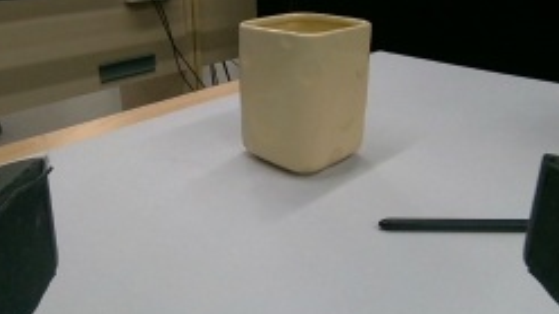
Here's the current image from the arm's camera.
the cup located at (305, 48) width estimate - 0.098 metres
